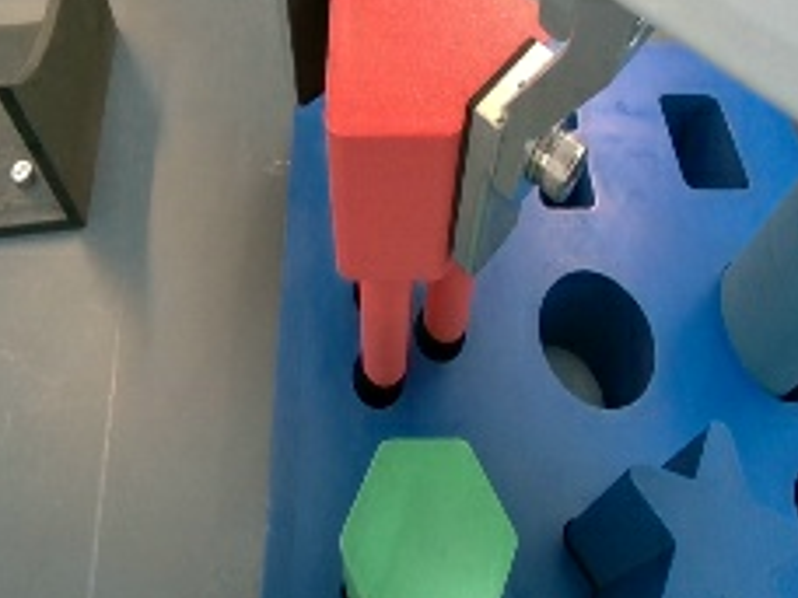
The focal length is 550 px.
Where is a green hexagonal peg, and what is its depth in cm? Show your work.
Position in the image: (428, 547)
Edges: (345, 563), (513, 552)
Size in the image = √((513 - 345)² + (563 - 552)²) = 168 px
Physical size ≈ 3.8 cm
Distance = focal length · physical size / size in the image = 550 · 3.8 / 168 = 12.4 cm
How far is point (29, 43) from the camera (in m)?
0.327
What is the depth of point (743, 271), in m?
0.196
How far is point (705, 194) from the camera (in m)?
0.231
